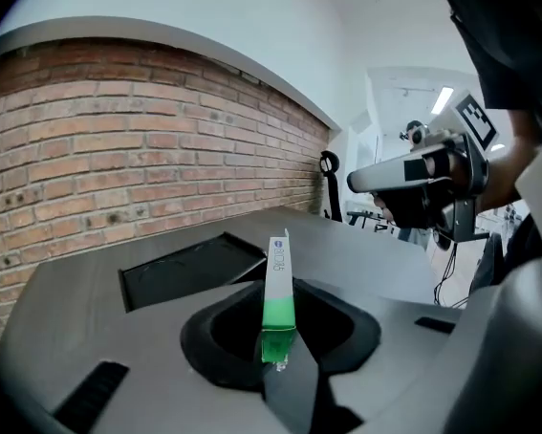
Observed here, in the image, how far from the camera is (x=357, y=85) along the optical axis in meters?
0.880

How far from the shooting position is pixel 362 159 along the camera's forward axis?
6.166ft

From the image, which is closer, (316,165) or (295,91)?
(295,91)

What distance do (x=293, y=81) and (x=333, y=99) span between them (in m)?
0.534

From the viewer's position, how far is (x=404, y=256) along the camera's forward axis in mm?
391

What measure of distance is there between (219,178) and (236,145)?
17.0 cm

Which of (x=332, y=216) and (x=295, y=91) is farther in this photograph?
(x=332, y=216)

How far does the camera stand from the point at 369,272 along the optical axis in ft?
1.098

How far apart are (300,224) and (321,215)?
853mm

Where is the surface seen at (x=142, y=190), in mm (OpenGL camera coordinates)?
(-429, 82, -390)

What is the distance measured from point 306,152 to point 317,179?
31.2cm

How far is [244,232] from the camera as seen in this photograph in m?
0.541

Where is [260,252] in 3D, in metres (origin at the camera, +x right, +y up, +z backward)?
(-0.022, -0.073, -0.291)

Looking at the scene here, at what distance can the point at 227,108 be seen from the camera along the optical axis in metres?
0.510

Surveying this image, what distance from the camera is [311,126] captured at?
0.977 m

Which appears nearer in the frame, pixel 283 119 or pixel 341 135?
pixel 283 119

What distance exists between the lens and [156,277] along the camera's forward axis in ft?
0.651

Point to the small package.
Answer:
(279,291)
